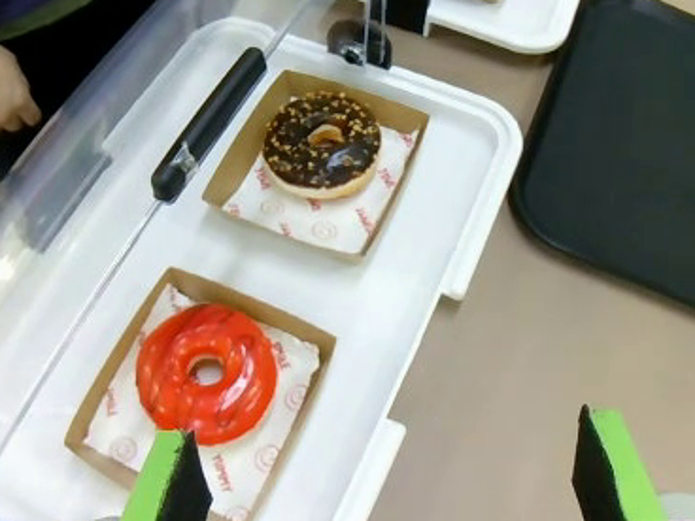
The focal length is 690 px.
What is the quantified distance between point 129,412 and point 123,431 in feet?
0.044

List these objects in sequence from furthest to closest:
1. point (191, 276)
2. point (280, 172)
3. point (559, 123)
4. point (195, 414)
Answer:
point (559, 123) > point (280, 172) > point (191, 276) > point (195, 414)

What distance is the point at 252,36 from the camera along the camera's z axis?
0.359 metres

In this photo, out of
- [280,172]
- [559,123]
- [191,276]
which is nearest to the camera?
[191,276]

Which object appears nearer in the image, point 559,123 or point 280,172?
point 280,172

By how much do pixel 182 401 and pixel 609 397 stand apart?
0.291m

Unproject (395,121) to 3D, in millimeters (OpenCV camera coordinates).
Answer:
(40, -113, 551)

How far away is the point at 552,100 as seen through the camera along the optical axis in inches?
22.75

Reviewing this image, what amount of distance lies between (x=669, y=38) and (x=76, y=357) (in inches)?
24.71

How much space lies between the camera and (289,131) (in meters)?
0.521

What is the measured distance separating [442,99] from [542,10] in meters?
0.180

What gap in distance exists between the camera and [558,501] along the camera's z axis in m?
0.422

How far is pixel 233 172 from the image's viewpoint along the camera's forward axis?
51.6cm

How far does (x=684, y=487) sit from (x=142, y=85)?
1.431 feet

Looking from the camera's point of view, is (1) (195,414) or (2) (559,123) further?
(2) (559,123)

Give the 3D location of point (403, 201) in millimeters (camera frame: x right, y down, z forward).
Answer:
(43, -46, 528)

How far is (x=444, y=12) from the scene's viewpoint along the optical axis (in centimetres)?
60.0

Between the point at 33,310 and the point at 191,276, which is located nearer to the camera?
the point at 33,310

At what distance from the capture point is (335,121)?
530mm

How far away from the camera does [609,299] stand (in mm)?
492

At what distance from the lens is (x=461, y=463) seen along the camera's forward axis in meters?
0.434

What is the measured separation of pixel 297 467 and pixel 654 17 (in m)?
0.570

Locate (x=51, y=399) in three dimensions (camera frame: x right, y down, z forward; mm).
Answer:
(-203, 97, 437)
